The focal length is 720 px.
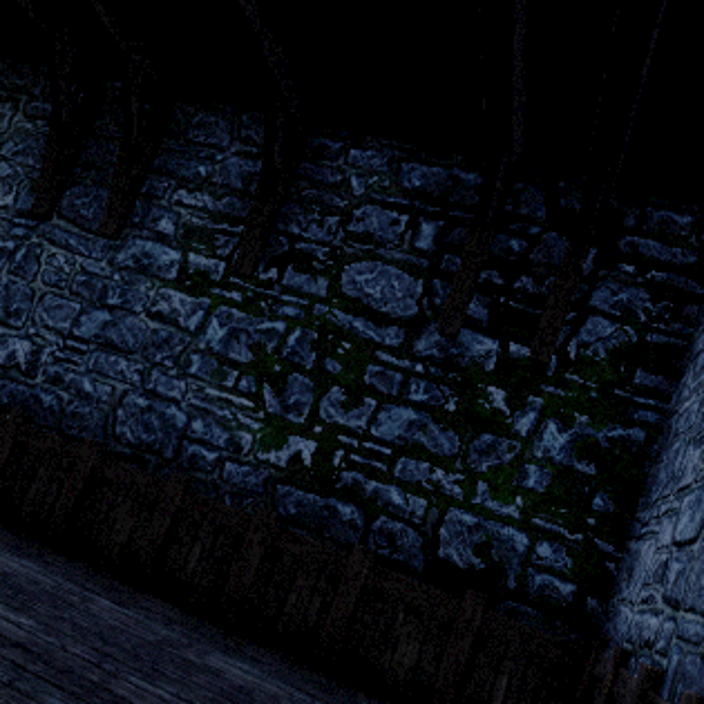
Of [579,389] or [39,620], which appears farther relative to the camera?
[579,389]

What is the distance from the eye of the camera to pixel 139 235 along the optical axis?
314 inches

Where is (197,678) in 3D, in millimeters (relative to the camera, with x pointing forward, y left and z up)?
(4339, 973, -2057)

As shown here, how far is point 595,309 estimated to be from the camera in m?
6.68

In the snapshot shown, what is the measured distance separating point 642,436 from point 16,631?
5.08m

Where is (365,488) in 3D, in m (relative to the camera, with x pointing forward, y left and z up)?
(6.61, -0.12, -1.28)

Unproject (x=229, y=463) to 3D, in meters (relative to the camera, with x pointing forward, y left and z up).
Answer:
(6.96, 1.22, -1.11)

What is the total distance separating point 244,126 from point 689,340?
5.09 meters

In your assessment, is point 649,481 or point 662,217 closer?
point 649,481

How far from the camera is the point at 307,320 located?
7241 mm

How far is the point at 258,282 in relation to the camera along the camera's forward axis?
295 inches

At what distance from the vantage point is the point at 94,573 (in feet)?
20.5

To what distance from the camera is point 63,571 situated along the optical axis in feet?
19.2

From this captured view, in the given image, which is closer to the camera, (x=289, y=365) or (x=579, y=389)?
(x=579, y=389)

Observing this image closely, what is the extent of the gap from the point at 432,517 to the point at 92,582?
3.00 meters

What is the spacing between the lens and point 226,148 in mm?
8061

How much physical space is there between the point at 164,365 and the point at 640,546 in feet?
15.8

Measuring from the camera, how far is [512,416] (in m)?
6.53

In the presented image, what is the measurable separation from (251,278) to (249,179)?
1.18 m

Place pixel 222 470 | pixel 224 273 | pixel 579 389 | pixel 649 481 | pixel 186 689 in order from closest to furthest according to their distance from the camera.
pixel 186 689, pixel 649 481, pixel 579 389, pixel 222 470, pixel 224 273

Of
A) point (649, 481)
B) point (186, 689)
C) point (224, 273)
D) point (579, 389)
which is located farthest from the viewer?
point (224, 273)

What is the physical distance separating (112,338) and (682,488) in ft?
18.7

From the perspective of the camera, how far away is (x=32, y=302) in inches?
315
